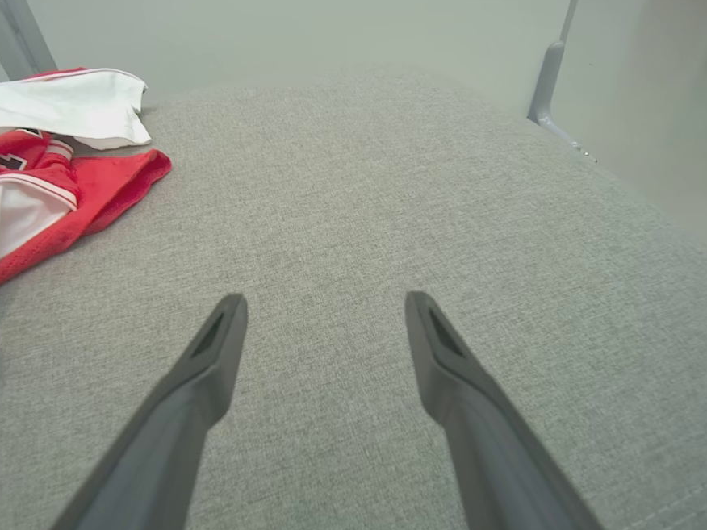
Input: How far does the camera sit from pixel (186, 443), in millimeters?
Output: Roughly 69 mm
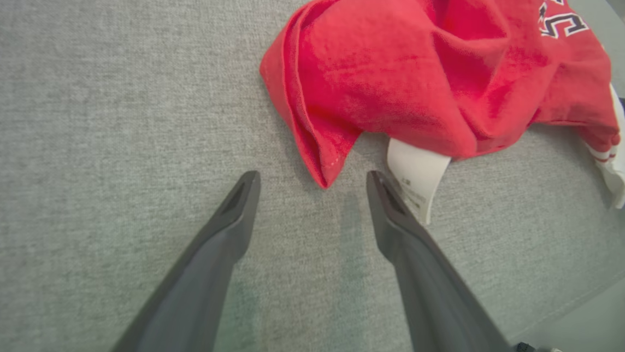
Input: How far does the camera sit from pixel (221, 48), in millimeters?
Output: Roughly 111 mm
